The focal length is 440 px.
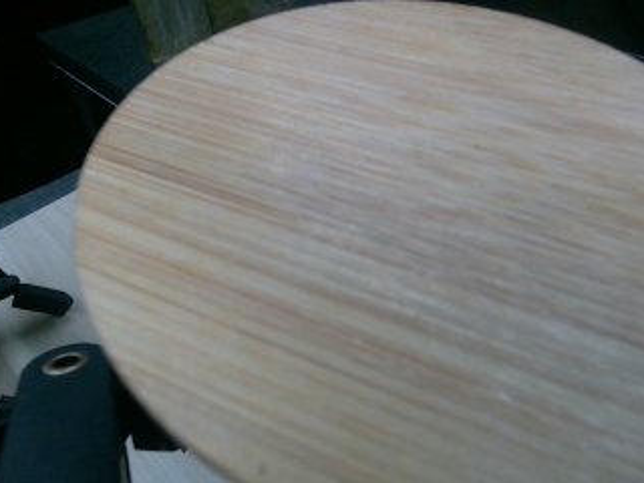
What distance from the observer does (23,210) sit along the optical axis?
4.166 ft

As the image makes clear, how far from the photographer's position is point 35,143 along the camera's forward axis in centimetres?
124.1

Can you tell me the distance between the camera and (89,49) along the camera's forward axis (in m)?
0.249

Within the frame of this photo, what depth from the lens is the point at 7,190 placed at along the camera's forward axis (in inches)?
49.44

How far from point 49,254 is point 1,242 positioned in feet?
0.183

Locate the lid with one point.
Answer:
(431,250)

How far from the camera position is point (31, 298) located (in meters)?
0.359

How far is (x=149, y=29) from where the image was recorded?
0.550ft

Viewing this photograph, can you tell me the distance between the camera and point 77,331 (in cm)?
37.4

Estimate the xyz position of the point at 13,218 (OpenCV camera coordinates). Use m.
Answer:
(-0.873, -0.065, 1.252)

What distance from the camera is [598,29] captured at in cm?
184.3

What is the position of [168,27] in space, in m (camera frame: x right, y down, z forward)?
(-0.057, -0.079, 0.162)
